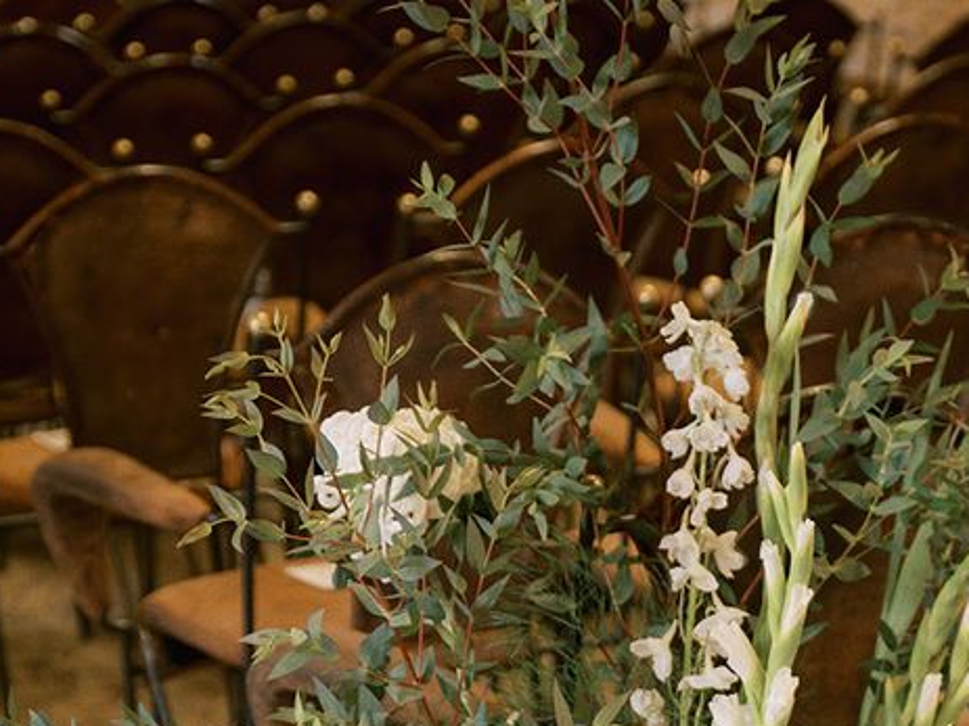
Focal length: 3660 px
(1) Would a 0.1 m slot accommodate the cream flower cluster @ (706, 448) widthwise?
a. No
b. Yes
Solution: b. Yes
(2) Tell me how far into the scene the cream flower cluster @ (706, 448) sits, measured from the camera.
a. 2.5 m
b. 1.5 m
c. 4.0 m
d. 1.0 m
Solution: a. 2.5 m
